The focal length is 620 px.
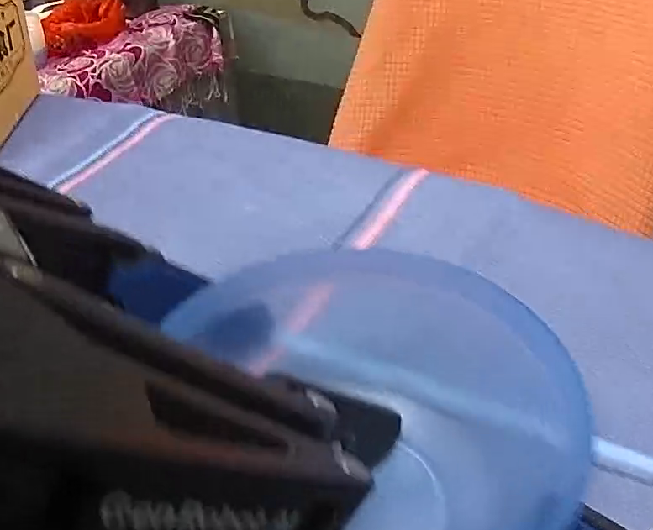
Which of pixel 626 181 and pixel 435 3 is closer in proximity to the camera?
pixel 626 181

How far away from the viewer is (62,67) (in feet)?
3.606

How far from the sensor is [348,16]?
4.263ft

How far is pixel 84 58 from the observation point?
1128mm

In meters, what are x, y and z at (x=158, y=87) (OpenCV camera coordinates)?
(-0.338, -0.363, 1.204)

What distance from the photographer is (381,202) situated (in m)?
0.266

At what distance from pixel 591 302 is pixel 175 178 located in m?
0.191

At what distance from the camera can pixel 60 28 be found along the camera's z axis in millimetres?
1142

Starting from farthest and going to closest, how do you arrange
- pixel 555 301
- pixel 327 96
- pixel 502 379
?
pixel 327 96 → pixel 555 301 → pixel 502 379

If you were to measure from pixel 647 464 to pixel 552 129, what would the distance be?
528mm

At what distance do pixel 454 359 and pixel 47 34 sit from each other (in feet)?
4.183

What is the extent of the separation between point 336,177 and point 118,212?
99mm

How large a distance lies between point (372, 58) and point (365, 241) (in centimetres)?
52.7

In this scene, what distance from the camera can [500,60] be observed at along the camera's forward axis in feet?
2.098

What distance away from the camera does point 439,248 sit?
0.790 feet

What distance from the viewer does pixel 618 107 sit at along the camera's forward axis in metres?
0.571

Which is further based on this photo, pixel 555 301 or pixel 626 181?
pixel 626 181

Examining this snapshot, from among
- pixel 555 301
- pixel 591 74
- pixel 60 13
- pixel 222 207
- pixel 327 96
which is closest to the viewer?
pixel 555 301

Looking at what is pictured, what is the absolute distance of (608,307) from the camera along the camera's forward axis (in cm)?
21.3

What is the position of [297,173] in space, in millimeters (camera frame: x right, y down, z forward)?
(-14, -42, 288)

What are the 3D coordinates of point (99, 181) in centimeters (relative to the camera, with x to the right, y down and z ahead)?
(-11.1, -4.3, 29.3)

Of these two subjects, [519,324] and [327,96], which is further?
[327,96]

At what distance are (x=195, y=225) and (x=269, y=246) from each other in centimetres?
3.6
